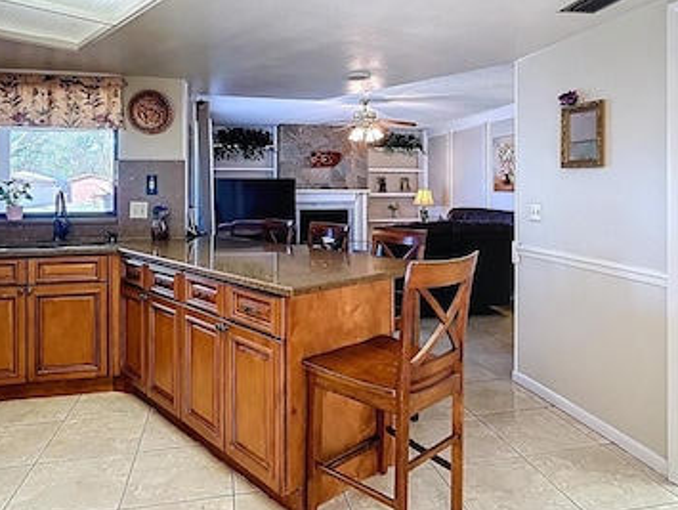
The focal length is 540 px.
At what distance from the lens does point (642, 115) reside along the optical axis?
2.50 m

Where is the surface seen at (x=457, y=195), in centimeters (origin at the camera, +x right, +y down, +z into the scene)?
(186, -97, 840)

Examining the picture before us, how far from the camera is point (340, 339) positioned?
7.88 feet

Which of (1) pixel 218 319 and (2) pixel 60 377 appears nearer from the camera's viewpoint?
(1) pixel 218 319

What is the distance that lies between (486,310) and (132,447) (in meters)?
3.77

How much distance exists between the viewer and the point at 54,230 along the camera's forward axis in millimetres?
3875

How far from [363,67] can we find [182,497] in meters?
2.73

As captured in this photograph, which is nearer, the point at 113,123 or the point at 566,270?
the point at 566,270

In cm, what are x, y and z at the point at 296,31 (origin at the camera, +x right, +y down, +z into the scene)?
(-22, -120, 274)

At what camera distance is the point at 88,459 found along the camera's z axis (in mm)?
2744

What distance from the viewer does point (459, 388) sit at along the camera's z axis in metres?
2.22

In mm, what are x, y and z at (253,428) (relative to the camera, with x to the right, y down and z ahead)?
(-360, 708, 2392)

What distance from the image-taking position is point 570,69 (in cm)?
295

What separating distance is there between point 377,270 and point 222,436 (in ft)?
3.37

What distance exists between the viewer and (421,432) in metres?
2.99

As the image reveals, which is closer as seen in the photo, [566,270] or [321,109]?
[566,270]

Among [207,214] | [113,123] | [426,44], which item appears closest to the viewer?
[426,44]

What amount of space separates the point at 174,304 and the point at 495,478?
1745 mm

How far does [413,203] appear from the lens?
9329mm

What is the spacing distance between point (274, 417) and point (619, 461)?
5.50ft

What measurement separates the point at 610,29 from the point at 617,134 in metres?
0.55

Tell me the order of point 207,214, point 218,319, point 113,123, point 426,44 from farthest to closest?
1. point 207,214
2. point 113,123
3. point 426,44
4. point 218,319

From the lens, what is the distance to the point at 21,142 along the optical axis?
3.90 meters
